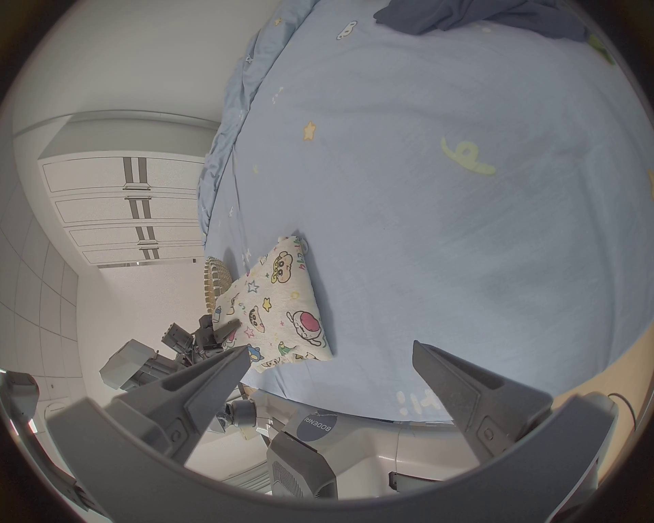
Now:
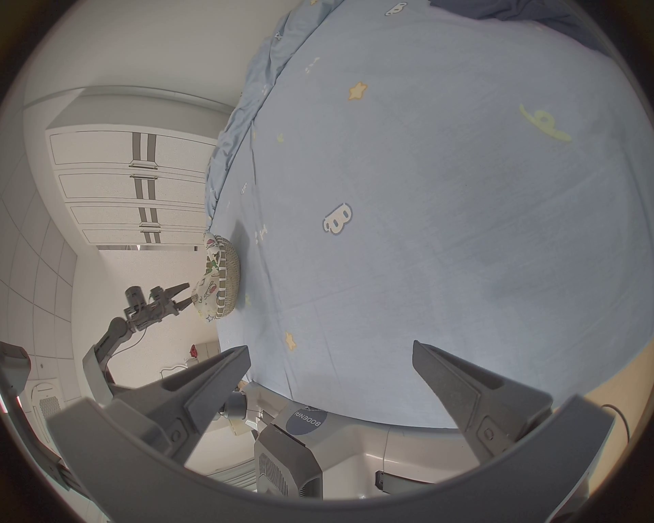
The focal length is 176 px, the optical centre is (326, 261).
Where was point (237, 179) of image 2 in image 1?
[225, 201]
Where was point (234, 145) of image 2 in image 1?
[220, 167]
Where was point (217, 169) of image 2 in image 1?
[206, 189]
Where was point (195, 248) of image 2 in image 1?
[194, 260]
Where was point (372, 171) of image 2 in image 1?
[319, 213]
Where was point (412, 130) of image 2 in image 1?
[347, 176]
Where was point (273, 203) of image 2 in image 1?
[253, 230]
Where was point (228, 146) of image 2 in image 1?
[214, 168]
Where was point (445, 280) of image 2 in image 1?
[370, 306]
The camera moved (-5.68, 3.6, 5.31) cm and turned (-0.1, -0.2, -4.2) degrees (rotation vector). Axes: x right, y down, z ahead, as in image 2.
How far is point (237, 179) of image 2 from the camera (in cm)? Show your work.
In image 1: (225, 201)
Lens distortion: too large to triangulate
Depth by eye ≈ 59.3 cm
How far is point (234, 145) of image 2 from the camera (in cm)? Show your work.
In image 1: (220, 167)
Lens distortion: too large to triangulate
Depth by eye ≈ 64.4 cm
